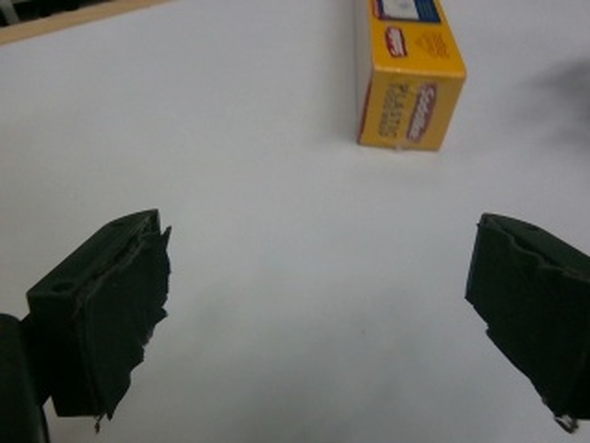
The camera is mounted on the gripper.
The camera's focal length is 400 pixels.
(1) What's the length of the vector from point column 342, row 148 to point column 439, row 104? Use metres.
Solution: Roughly 0.063 metres in a straight line.
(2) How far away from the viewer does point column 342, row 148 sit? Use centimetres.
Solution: Its depth is about 25.9 centimetres.
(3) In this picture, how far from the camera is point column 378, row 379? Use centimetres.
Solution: About 16.1 centimetres from the camera.
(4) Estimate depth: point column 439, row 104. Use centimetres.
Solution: 23.6 centimetres from the camera.
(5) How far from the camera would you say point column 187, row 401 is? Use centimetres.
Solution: About 15.2 centimetres from the camera.
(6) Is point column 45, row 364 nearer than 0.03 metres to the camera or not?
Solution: No.
